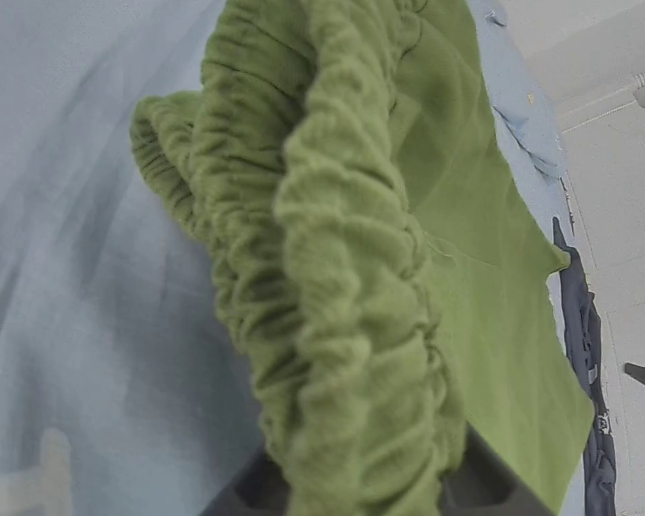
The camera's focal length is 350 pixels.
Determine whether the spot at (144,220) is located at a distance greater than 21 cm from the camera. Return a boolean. False
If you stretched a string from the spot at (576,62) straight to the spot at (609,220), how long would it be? 84.3 cm.
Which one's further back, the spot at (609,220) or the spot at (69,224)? The spot at (609,220).
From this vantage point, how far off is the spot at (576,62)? 113.9 cm.
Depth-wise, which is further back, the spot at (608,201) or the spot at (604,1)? The spot at (604,1).
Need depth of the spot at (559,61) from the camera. 121.8 cm.
